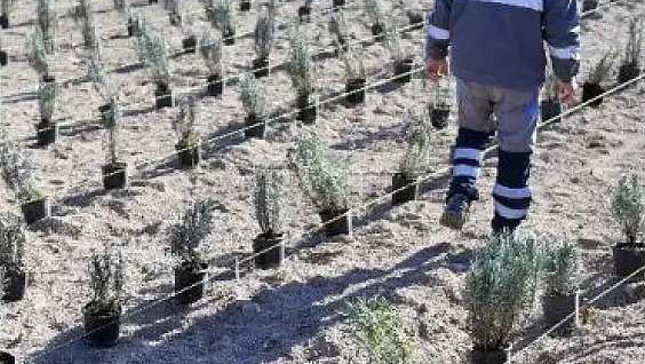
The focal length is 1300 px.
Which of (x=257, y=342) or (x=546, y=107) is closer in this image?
(x=257, y=342)

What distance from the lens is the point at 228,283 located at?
661 cm

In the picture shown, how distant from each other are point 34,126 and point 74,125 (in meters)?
0.29

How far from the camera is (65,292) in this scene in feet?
21.6

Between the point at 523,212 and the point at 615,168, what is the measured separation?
2.24 meters

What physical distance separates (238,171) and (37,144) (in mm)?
1585

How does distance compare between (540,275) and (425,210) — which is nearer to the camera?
(540,275)

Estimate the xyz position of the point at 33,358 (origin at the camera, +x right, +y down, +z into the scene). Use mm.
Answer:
(-1309, 800, 5799)

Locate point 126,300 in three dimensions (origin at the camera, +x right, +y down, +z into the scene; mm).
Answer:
(-985, 594, 6454)

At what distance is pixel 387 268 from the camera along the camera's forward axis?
6738 mm

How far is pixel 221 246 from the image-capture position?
7119 millimetres

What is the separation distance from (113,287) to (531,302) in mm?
1926

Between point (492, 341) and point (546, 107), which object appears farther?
point (546, 107)

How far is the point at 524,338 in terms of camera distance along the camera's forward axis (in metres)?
5.89

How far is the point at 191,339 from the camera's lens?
19.6ft

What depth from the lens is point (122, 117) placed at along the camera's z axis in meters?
9.66

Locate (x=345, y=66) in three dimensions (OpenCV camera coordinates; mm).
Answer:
(184, -908, 10310)

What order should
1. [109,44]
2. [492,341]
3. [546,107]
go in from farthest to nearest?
[109,44]
[546,107]
[492,341]

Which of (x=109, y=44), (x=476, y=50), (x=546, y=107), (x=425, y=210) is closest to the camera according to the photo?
(x=476, y=50)

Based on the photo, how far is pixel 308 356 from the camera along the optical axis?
5.68 meters

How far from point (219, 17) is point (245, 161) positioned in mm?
3963

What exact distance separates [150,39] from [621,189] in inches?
177

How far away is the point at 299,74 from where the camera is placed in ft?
31.4
